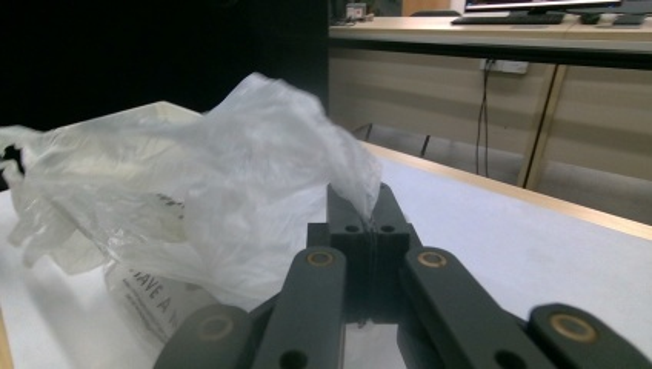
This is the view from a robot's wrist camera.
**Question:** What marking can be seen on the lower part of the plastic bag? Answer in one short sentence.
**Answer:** It has dark printed lettering that includes the words "HAVE A".

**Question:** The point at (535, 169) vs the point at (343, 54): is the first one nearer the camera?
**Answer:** yes

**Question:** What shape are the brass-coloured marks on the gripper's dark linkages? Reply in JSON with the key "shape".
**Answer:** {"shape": "ring"}

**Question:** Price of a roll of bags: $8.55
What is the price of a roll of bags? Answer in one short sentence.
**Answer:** A roll of bags costs $8.55.

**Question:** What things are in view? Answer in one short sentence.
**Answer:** A dark robot gripper, a crumpled plastic bag, a white tabletop, a desk with a keyboard on it, and some hanging cables are in view.

